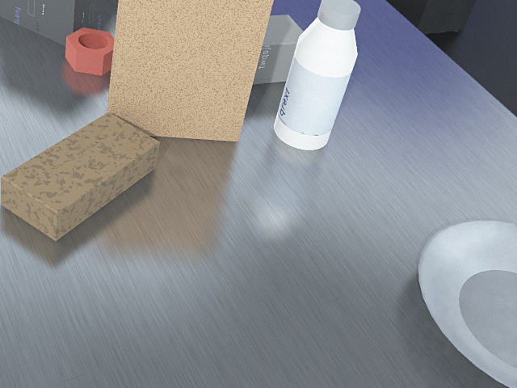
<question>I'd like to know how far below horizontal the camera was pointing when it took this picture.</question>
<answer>Around 40°.</answer>
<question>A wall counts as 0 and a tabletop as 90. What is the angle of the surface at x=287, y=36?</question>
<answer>Around 90°.</answer>
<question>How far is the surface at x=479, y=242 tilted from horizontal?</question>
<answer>Around 30°.</answer>
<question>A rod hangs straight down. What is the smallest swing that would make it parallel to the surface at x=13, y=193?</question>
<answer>Around 0°.</answer>
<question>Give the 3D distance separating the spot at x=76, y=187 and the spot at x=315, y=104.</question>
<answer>Around 0.203 m.</answer>
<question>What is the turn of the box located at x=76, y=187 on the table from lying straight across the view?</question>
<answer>Around 58°.</answer>
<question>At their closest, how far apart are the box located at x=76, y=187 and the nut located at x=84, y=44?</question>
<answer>Around 0.085 m.</answer>
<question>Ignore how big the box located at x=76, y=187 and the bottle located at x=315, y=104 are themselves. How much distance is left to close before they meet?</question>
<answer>Around 0.116 m.</answer>
